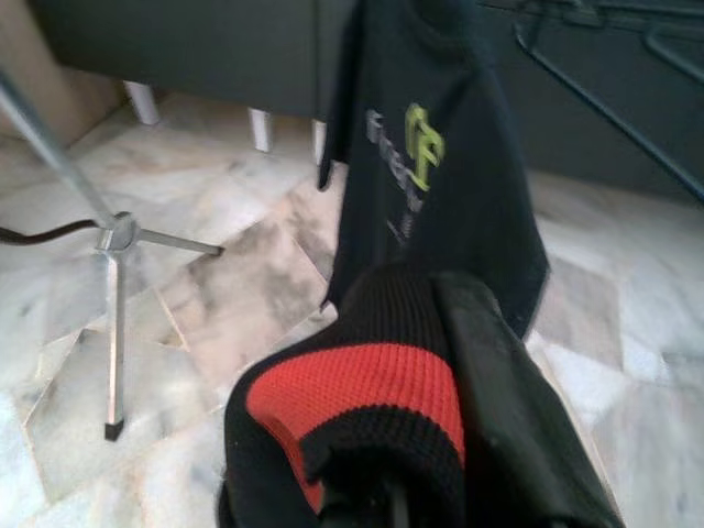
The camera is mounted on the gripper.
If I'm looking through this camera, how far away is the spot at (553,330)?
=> 1029 millimetres
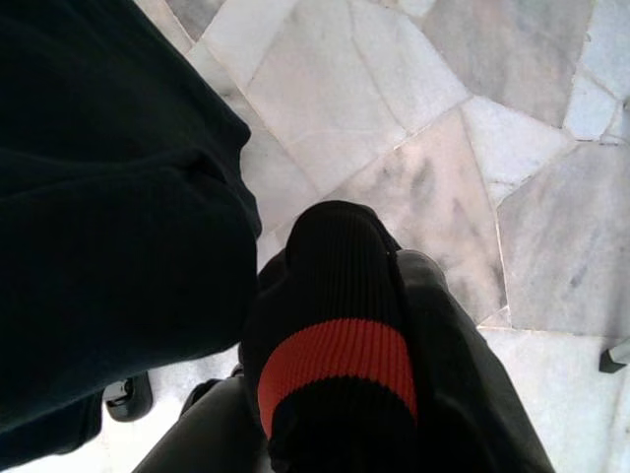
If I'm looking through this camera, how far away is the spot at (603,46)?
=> 708 millimetres
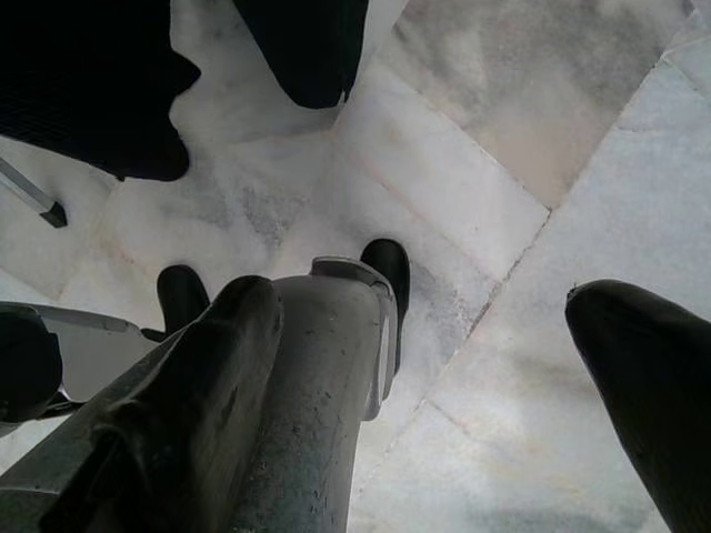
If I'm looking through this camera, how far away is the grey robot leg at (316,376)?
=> 129 millimetres
